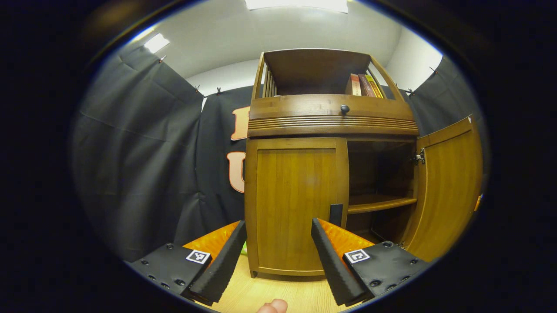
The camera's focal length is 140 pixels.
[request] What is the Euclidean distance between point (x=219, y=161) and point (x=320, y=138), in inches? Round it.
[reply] Roughly 34 inches.
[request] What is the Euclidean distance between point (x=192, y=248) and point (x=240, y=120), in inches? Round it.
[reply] Roughly 41 inches.
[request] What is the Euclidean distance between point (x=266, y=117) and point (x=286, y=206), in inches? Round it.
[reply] Roughly 12 inches.
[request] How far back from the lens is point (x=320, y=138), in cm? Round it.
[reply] I'd estimate 36 centimetres.
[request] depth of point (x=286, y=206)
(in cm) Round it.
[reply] The camera is 35 centimetres from point (x=286, y=206).
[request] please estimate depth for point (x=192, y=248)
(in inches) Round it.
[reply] Around 3 inches.
